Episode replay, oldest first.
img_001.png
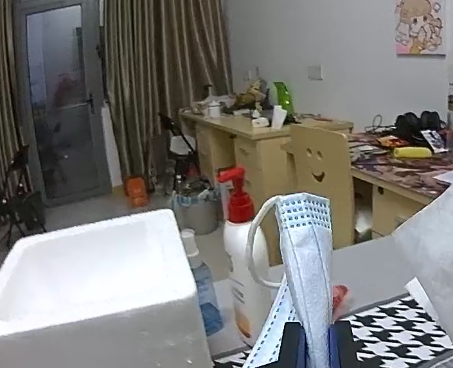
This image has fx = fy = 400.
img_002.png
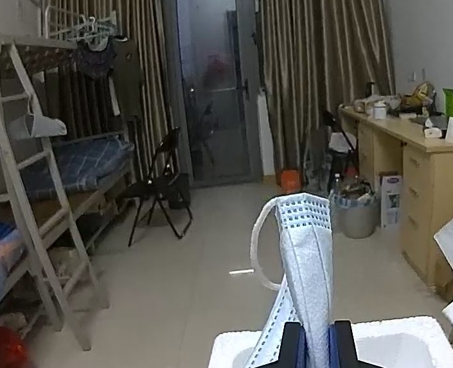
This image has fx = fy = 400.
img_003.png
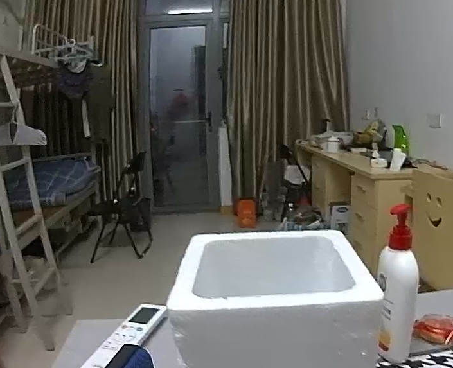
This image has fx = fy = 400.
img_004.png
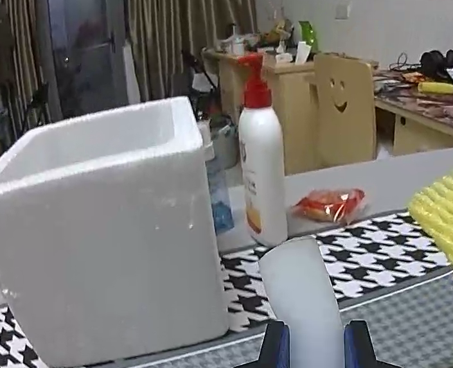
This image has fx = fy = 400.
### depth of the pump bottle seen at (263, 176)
0.38 metres

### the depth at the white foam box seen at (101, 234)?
0.24 metres

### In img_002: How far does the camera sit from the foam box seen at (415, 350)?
0.24 metres

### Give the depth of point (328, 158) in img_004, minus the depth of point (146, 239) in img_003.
-1.81 metres

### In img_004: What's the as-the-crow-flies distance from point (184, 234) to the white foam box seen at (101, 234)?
0.05 metres

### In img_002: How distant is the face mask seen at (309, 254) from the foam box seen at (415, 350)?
0.19 metres

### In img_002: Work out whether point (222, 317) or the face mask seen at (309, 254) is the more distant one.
point (222, 317)

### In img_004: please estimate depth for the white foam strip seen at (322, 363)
0.10 metres

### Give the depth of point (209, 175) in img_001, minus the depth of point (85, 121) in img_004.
2.48 metres

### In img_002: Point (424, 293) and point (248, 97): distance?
2.49 metres

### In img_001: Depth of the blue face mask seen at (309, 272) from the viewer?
0.12 metres

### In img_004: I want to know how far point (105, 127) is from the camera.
0.37 metres

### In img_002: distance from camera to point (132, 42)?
3.30 metres

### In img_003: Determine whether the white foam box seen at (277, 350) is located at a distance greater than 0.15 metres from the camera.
yes

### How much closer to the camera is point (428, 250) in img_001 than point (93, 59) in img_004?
3.33 metres

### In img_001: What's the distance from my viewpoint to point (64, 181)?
3.65 metres

